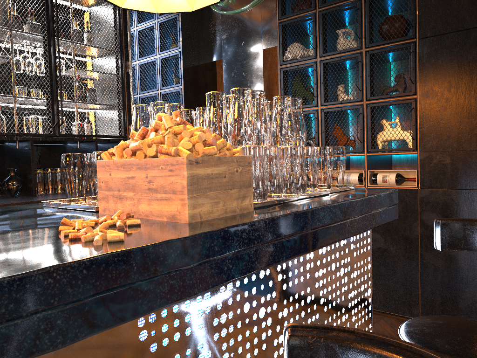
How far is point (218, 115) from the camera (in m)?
1.53
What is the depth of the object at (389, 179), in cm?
340.9
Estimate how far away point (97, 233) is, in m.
1.01
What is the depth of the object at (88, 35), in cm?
429.4
